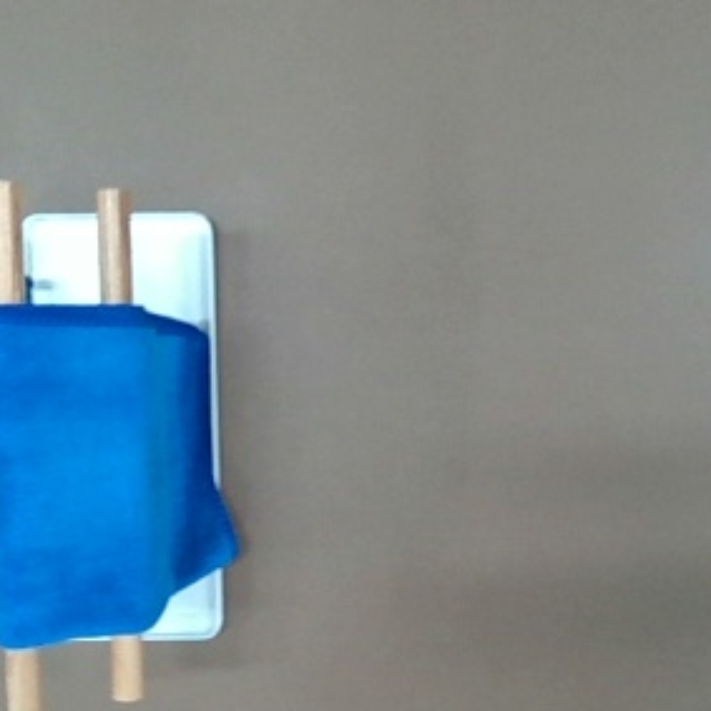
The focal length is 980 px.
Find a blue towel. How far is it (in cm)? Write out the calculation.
Location: (106, 511)
Edges: (96, 307), (118, 633)
Apparent size = sqrt((118 - 96)^2 + (633 - 307)^2) = 327 px
Actual size ≈ 14.6 cm
Distance = focal length * actual size / apparent size = 980 * 14.6 / 327 = 43.8 cm
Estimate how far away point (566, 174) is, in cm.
55.1
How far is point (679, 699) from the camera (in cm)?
58.1
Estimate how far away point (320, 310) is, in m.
0.555
